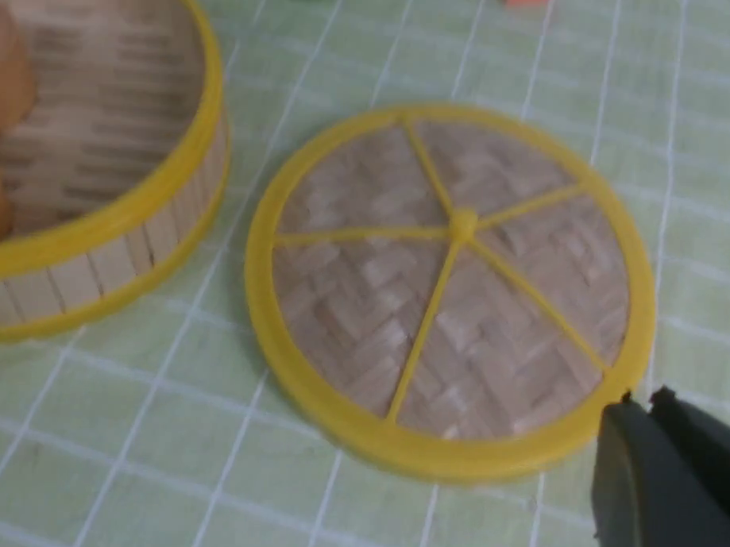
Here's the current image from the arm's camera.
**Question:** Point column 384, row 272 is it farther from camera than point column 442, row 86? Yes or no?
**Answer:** No

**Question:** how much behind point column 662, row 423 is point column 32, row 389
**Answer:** 254 mm

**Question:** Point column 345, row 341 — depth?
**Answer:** 354 mm

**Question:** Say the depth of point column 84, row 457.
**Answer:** 337 mm

